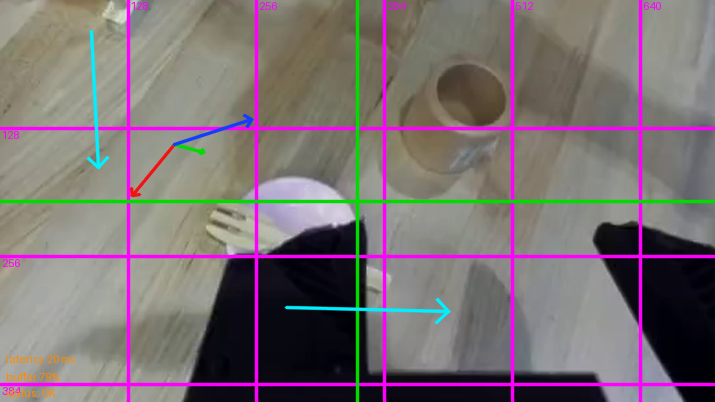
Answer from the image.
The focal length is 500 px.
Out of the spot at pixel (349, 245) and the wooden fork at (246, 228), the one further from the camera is the wooden fork at (246, 228).
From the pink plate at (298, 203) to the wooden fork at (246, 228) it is 4 centimeters.
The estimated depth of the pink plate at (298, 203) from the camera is 32 centimeters.
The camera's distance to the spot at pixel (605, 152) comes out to 37 centimeters.
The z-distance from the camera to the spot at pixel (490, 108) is 33 centimeters.
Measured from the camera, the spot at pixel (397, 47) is 37 centimeters away.
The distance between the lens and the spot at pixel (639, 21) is 43 centimeters.
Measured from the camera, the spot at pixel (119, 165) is 31 centimeters away.
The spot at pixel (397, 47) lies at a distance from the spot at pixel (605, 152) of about 17 centimeters.
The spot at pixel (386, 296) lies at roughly 31 centimeters from the camera.
